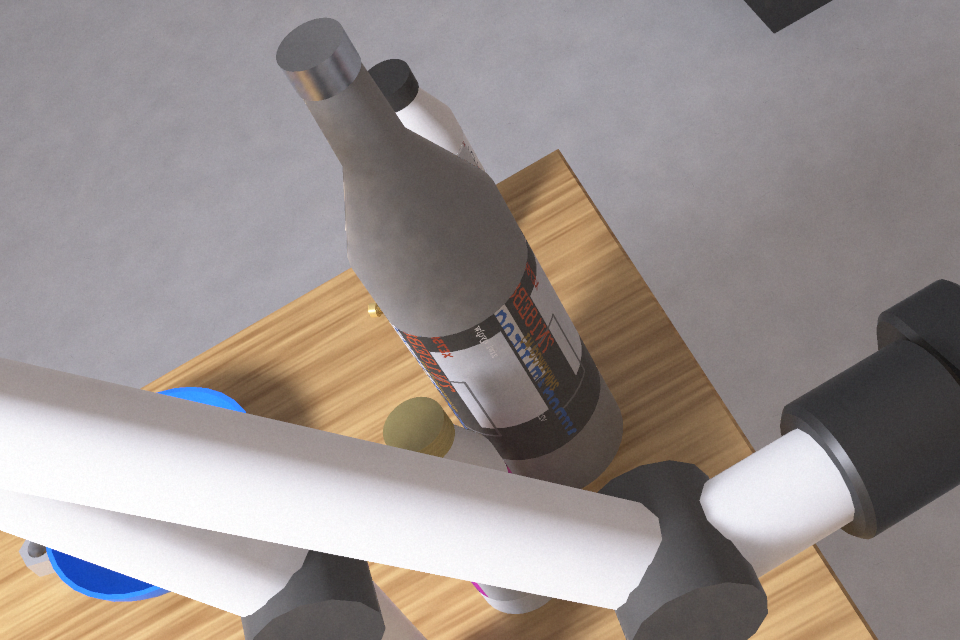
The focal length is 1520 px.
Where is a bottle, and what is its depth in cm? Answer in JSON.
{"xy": [456, 275], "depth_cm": 66.9}
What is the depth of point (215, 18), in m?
2.642
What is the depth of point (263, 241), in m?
2.246
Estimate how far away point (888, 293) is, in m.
1.778
